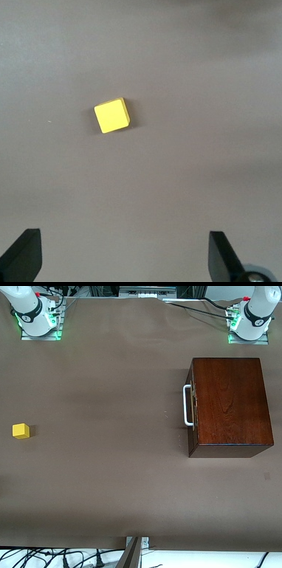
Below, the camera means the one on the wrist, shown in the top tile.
Is the block near column 111, row 115 within 5 cm of the gripper's line of approach? Return JSON. -> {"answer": false}
In the direction the gripper is pointing, how far off is the block near column 111, row 115? Use cm. Return JSON. -> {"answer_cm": 34.2}
